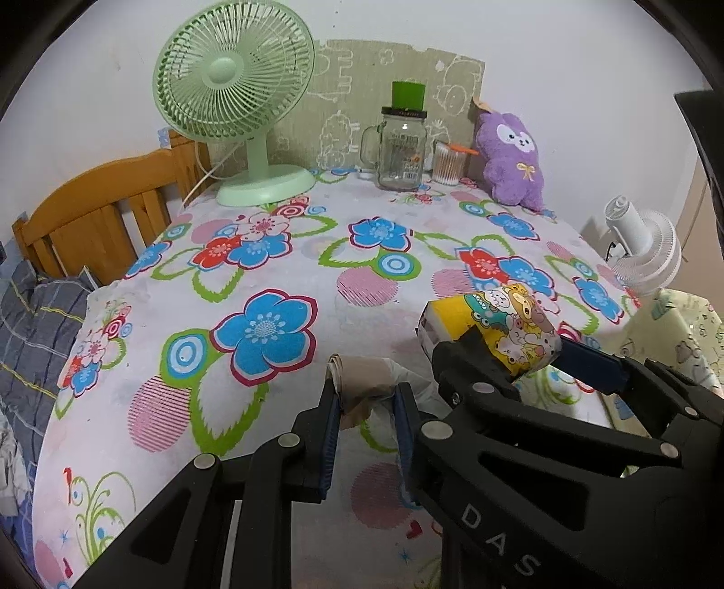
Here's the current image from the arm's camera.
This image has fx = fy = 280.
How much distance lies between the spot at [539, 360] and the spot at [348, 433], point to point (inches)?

That's roughly 4.4 inches.

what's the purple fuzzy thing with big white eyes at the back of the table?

a purple plush toy

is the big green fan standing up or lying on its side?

the green fan is standing upright on the table.

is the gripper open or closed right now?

it's partly closed, with its jaws around a light brown item.

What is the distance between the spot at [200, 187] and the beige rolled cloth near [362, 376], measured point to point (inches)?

Close to 21.9 inches.

